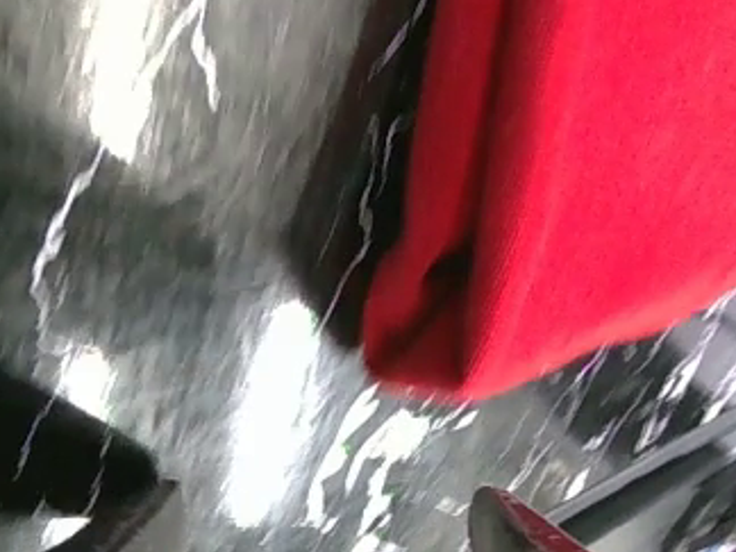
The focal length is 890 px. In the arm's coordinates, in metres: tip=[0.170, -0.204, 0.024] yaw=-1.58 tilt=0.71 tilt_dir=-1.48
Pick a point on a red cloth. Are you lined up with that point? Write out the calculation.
Red cloth: pixel (703, 39)
Spot straight below the gripper: (249, 437)
Error right in the picture ~ 0.079 m
Error up in the picture ~ 0.058 m
Picture right, in the arm's axes = (cos(yaw), sin(yaw)) = (cos(-1.58), sin(-1.58)) = (-0.009, -1.000)
Picture up, in the arm's axes = (-sin(yaw), cos(yaw)) = (1.000, -0.009)
Move = error right * picture right + error up * picture up = 0.079 * (-0.009, -1.000) + 0.058 * (1.000, -0.009) = (0.057, -0.080) m
Target = tip + move = (0.170, -0.204) + (0.057, -0.080) = (0.227, -0.284) m
Distance to move = sqrt(0.057**2 + (-0.080)**2) = 0.098 m
Lined up (within 0.02 m)? 0.098 >= 0.02, so no
